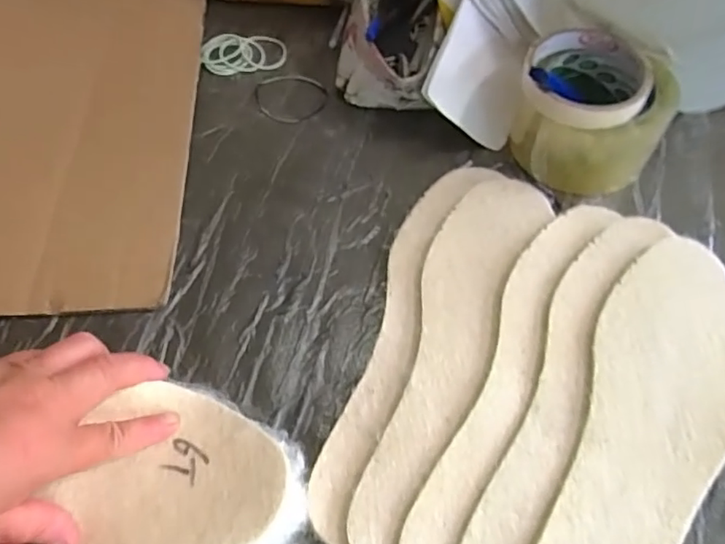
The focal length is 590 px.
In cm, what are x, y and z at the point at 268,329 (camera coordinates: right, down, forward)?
(-6.2, 3.9, 39.0)

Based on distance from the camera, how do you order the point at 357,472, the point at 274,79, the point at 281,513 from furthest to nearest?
the point at 274,79, the point at 357,472, the point at 281,513

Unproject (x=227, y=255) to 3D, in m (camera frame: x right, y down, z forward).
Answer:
(-0.098, -0.012, 0.423)

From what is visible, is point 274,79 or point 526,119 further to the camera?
point 274,79

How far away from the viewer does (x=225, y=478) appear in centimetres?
31.5

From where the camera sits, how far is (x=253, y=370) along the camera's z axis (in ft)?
1.235

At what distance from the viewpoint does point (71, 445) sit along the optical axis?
280 mm

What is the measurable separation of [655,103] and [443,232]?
0.167 m

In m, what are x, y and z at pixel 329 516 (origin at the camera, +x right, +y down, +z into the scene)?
(-0.018, 0.133, 0.318)

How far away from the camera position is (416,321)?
378mm

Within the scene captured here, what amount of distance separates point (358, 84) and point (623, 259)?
0.246 meters

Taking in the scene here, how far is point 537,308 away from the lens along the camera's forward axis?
1.222ft

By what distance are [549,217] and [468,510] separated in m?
0.207

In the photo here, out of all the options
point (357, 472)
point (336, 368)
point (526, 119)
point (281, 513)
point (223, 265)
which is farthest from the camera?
point (526, 119)

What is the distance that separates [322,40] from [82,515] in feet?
1.405

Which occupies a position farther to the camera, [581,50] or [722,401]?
[581,50]

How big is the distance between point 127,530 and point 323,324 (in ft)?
0.537

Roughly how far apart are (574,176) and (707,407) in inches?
7.23

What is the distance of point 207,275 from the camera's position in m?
0.414

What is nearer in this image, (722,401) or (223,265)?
(722,401)

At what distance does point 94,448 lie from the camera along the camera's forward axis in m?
0.294

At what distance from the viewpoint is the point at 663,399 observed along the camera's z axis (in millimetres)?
339

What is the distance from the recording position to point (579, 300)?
0.372 metres
